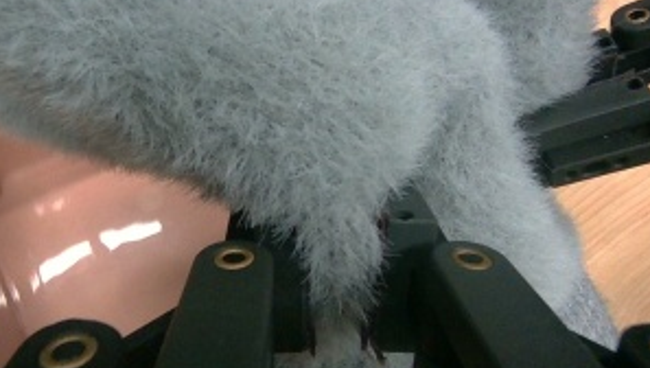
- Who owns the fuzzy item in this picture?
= I can't tell from the photo who owns it.
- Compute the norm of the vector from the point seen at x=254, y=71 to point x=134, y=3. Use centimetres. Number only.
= 2.4
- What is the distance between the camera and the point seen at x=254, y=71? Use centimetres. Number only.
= 8.6
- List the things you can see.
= Grey furry item, black gripper parts, shiny pink object, wood-look surface
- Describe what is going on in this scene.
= A fluffy grey item fills much of the view, between and above the black parts of a gripper. A shiny pink object is on the left, and a light wood-look surface shows on the right.
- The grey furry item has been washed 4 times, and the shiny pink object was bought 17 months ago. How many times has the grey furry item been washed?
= It has been washed 4 times.
